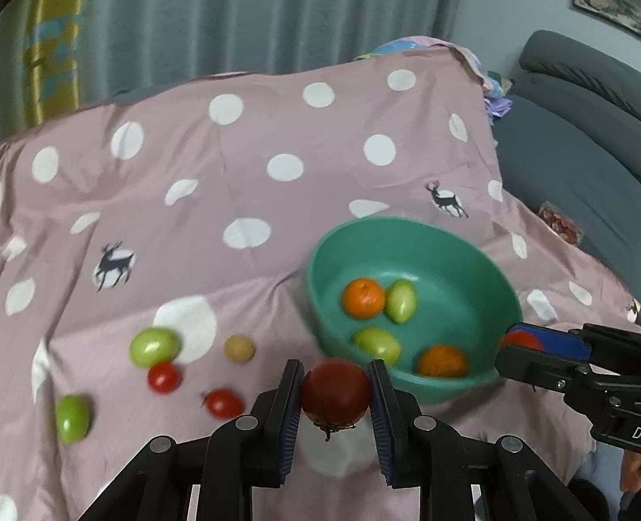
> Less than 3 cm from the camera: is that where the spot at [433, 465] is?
no
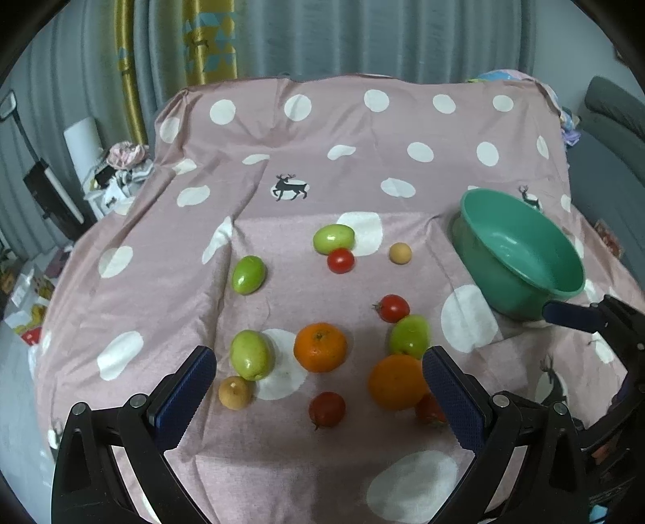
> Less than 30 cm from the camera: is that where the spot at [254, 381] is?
yes
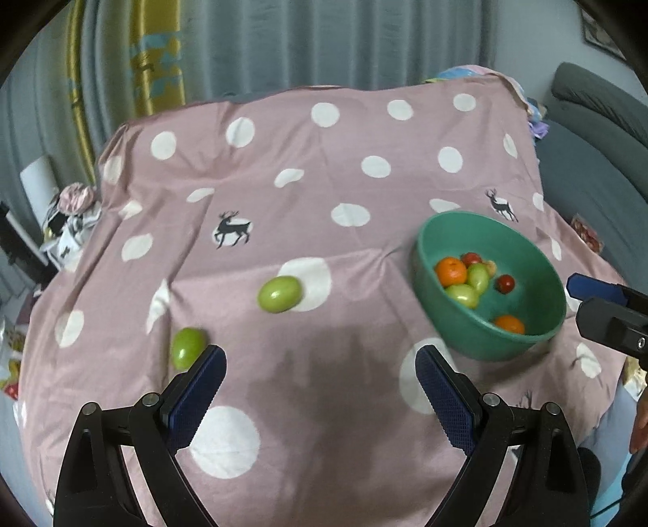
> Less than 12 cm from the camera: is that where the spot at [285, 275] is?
no
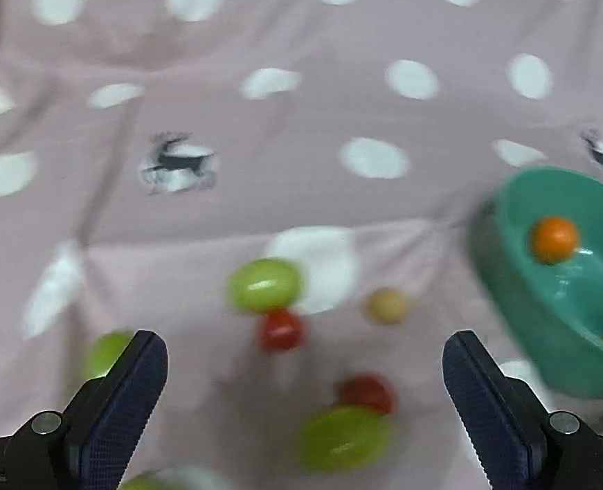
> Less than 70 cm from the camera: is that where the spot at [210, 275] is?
yes
